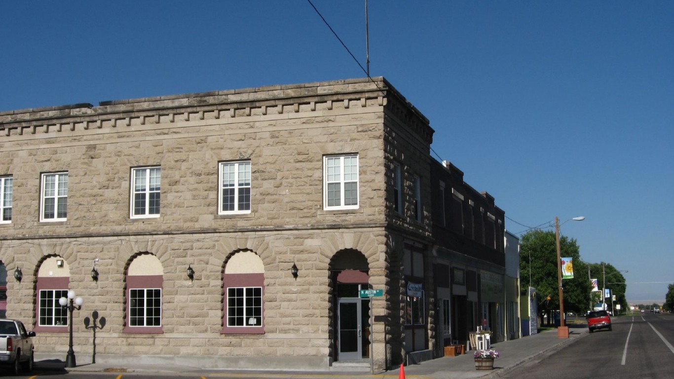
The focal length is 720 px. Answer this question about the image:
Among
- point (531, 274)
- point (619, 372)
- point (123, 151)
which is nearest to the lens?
point (619, 372)

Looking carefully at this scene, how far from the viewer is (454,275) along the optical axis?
114 ft

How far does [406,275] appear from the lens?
2683 cm

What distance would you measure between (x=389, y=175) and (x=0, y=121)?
1585 cm

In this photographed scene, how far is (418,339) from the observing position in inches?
1103

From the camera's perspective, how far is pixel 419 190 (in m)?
29.2

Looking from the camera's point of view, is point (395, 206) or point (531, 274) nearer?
point (395, 206)

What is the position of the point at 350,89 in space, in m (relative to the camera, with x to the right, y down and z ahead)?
(0.47, -3.48, 25.08)

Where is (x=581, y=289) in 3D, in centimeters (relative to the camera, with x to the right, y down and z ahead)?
(2654, 1090, 7825)

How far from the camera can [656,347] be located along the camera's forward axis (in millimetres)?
34156

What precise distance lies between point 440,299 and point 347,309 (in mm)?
8064

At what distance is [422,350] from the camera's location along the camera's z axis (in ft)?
93.6

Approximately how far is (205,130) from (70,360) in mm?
9299

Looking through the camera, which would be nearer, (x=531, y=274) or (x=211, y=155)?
(x=211, y=155)

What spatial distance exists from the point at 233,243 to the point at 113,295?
5.11m

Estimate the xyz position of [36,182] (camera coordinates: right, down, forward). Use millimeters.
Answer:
(-11687, -259, 28062)

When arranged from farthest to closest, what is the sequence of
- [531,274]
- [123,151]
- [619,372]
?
[531,274] > [123,151] > [619,372]

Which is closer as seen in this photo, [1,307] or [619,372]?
[619,372]

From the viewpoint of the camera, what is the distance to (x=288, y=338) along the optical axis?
24.3 meters

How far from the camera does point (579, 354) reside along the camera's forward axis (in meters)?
32.4

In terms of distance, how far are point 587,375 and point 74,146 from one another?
65.8 feet

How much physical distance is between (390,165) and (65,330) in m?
13.5

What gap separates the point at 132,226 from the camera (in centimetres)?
2669
